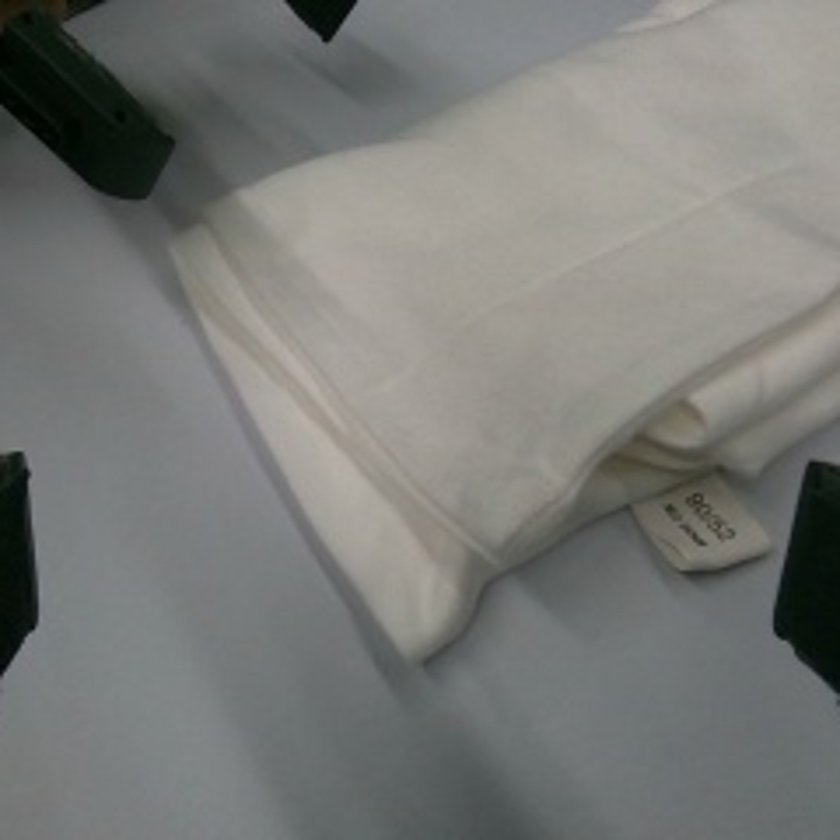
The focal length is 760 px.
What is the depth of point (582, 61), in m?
0.22
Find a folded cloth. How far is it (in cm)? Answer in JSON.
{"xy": [635, 278], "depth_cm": 17.2}
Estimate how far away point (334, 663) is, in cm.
16.3
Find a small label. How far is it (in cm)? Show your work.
Pixel: (701, 523)
Edges: (657, 547), (747, 509)
Size in pixels = sqrt((747 - 657)**2 + (547 - 509)**2) = 98 px
True size ~ 2.2 cm
Distance from the camera = focal length * true size / size in pixels = 760 * 2.2 / 98 = 17.1 cm
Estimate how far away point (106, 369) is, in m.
0.22
